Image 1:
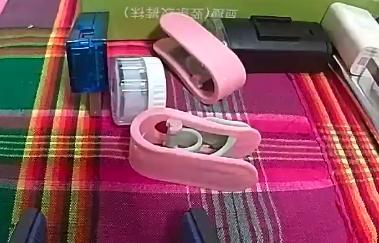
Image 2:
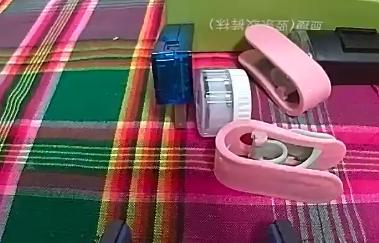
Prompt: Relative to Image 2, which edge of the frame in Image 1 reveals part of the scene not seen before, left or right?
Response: right

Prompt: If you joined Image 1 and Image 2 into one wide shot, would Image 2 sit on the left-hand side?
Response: yes

